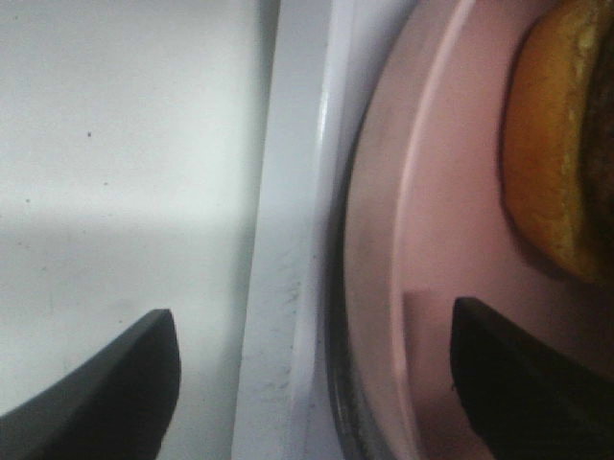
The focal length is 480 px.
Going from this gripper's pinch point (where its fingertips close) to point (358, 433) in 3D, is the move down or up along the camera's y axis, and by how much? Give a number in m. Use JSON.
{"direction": "down", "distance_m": 0.032}

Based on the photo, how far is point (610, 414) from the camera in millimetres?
67

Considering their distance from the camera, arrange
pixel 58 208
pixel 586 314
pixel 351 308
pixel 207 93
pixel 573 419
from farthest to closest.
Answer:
pixel 586 314 > pixel 207 93 > pixel 58 208 > pixel 351 308 > pixel 573 419

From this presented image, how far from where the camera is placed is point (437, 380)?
0.510 feet

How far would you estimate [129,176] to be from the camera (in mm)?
146

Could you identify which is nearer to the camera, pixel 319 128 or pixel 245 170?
pixel 319 128

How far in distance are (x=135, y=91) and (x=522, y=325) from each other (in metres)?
0.158

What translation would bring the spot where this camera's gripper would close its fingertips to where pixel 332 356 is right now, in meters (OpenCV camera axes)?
(0.007, 0.009, 0.015)

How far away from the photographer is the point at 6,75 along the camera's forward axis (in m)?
0.125

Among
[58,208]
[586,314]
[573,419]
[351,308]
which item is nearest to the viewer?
[573,419]

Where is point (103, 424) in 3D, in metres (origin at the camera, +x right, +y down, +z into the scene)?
(-0.033, 0.034, 0.078)

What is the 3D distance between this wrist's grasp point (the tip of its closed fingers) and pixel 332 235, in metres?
0.028

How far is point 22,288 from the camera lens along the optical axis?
0.132 metres

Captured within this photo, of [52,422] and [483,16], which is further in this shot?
[483,16]

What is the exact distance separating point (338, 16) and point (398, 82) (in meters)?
0.031

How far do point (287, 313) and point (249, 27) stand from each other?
0.097m

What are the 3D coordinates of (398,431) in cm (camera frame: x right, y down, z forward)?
(1.9, 4.7, 10.3)

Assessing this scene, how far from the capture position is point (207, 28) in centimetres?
15.5

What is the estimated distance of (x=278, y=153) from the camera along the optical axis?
13.9 cm

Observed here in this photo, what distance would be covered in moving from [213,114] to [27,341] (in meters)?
0.086

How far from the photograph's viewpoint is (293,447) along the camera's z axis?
13.0 cm

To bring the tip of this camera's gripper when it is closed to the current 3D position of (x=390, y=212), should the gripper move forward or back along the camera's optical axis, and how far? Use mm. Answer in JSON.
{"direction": "back", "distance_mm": 23}

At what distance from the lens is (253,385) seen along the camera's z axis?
142 mm

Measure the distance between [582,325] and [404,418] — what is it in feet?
0.462

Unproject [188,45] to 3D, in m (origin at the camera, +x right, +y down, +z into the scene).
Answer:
(-0.037, -0.053, 0.152)

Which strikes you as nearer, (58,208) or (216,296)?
(58,208)
